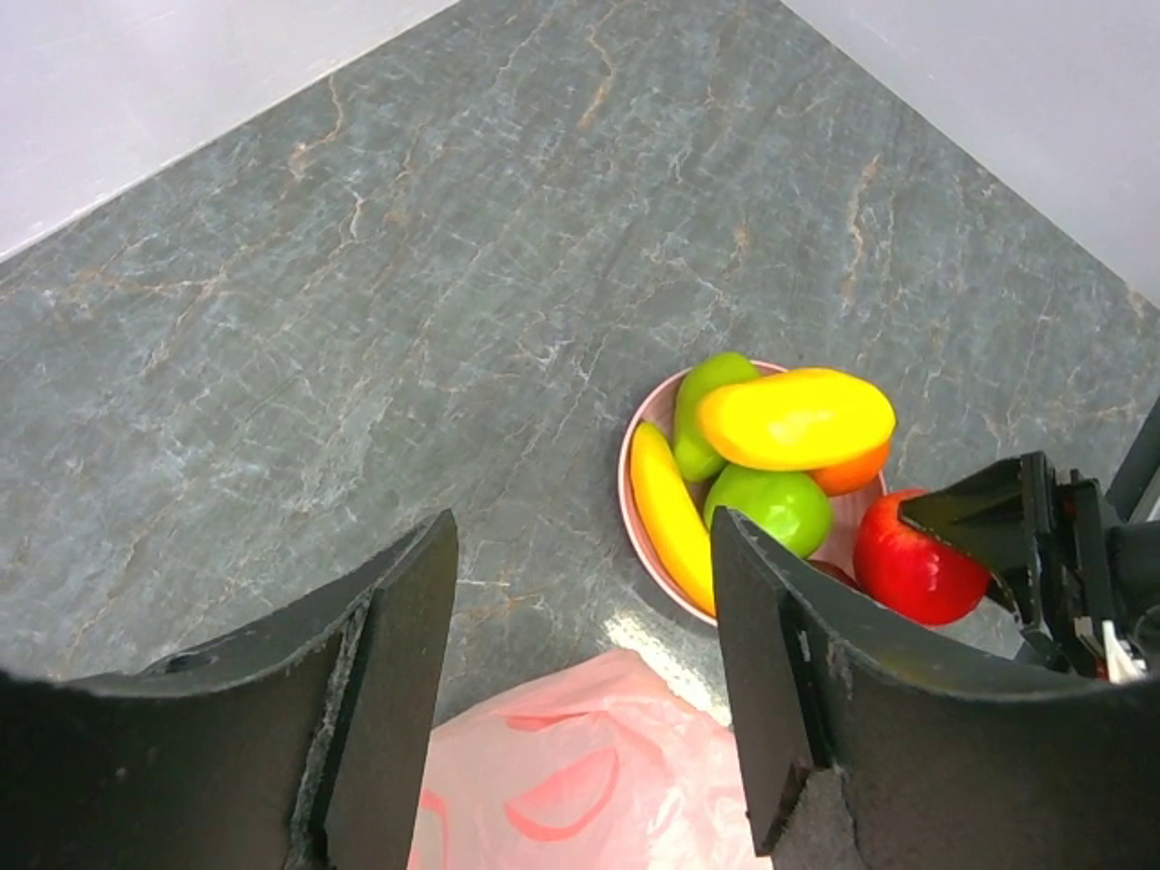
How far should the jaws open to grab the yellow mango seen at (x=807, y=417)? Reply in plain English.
The yellow mango seen at (x=807, y=417): about 58 mm.
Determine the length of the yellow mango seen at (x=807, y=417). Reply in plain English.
It measures roughly 112 mm.
